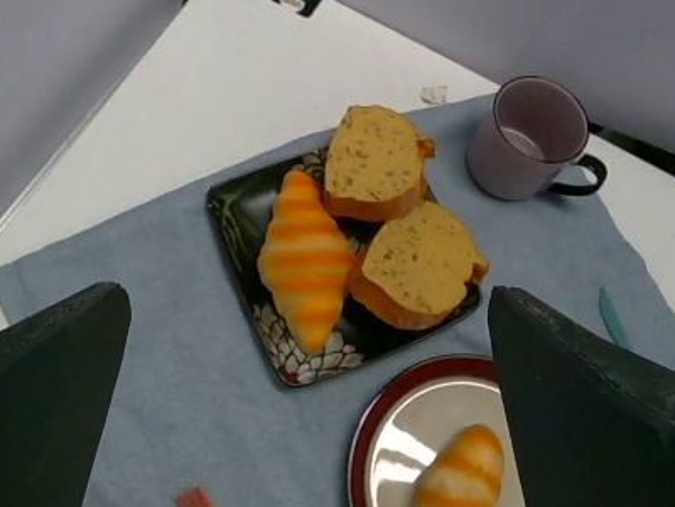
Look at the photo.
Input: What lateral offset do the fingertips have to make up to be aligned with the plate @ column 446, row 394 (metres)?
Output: 0.101 metres to the right.
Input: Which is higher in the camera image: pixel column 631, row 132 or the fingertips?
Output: Pixel column 631, row 132.
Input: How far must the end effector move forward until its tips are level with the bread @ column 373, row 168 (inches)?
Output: 12.2 inches.
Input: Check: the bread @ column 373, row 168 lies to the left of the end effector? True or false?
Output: False.
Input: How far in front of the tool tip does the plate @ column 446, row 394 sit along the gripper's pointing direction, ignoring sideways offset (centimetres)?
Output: 15.8 centimetres.
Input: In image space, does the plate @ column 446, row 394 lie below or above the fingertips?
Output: Below.
